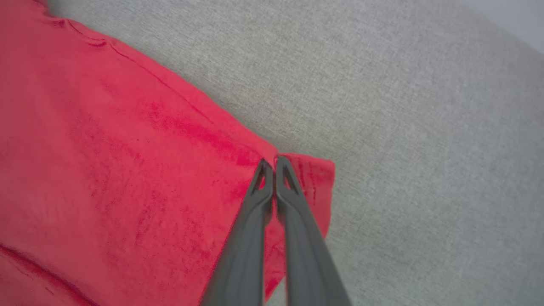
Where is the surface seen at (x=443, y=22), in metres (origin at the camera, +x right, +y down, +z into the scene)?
(0.164, -0.121, 0.188)

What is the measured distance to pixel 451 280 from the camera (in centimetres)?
15.7

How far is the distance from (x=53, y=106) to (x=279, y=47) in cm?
18.5

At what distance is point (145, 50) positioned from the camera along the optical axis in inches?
6.48

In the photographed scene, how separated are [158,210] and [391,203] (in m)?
0.18

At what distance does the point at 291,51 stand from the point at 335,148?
0.285 feet

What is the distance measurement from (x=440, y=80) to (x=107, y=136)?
27.7cm

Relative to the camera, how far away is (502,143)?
0.17 metres

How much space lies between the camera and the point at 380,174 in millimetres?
161

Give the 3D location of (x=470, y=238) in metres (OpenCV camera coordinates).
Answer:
(0.163, 0.072, 0.161)

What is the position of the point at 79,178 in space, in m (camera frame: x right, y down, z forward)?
(-0.144, 0.021, 0.152)

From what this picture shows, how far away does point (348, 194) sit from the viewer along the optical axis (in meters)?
0.16

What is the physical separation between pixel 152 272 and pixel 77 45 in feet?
0.62

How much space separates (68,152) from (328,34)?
0.23m

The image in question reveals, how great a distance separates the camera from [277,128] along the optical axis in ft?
0.53

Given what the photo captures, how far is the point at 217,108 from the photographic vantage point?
0.15 meters

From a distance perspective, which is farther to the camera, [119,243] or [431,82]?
[431,82]

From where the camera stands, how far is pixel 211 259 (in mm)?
149

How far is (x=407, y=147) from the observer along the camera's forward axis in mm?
165
